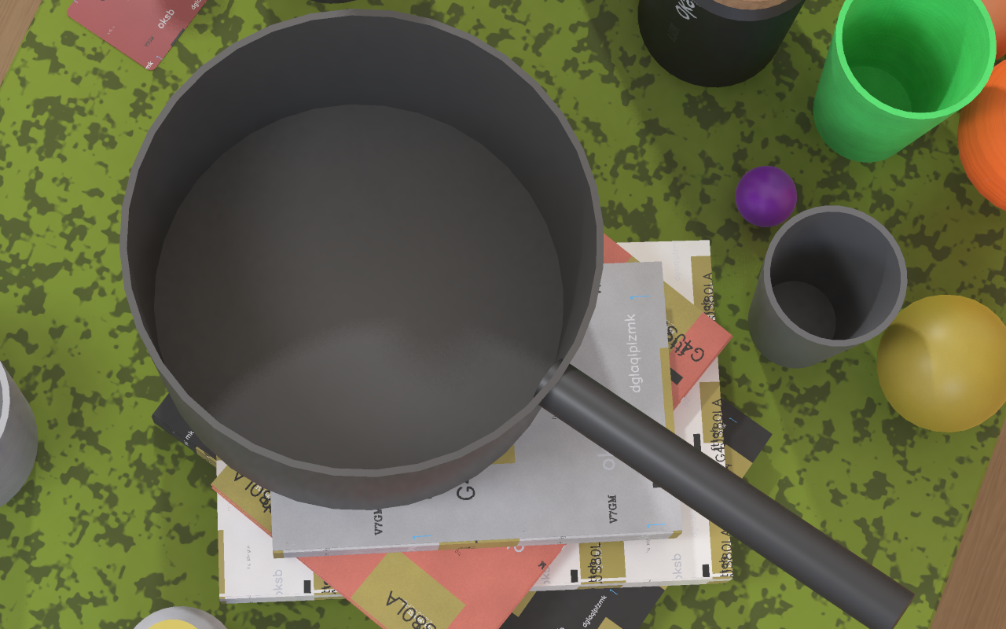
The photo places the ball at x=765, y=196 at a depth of 1140 mm.
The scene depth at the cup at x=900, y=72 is 1180 mm.
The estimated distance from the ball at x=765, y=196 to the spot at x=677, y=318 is 86 mm.
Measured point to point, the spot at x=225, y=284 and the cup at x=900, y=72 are 365 mm apart.
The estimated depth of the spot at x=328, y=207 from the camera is 1075 mm.
